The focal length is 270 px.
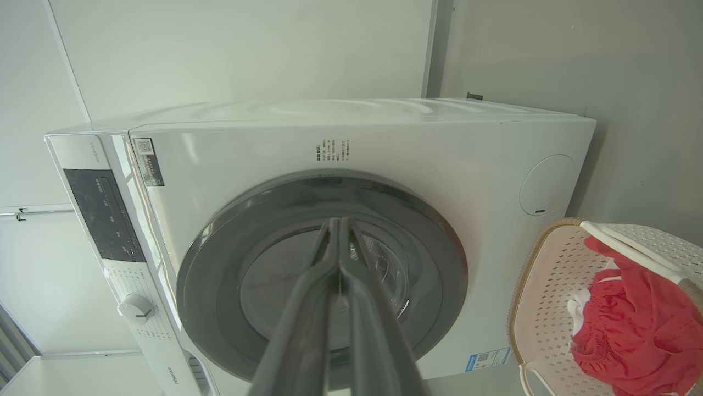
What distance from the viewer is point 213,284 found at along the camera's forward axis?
1.420ft

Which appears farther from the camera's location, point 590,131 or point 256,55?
point 256,55

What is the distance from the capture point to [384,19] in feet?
2.81

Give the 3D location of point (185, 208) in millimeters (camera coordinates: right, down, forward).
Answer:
(-244, -16, 394)

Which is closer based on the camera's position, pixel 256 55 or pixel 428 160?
pixel 428 160

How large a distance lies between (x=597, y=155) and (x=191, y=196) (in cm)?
65.5

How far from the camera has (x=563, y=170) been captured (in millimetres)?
445

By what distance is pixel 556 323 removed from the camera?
0.46 meters

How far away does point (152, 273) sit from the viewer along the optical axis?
48.7cm

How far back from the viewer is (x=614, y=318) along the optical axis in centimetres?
36.0

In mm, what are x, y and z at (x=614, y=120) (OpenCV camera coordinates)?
(420, -158, 421)

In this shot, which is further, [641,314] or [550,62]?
[550,62]

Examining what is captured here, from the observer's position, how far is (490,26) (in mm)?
712

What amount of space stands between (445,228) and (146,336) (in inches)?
25.00

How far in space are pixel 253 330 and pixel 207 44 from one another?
861 mm

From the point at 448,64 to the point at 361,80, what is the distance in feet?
1.03

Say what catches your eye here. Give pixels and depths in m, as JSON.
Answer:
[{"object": "laundry basket", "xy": [548, 291], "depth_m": 0.437}]

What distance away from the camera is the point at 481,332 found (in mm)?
599
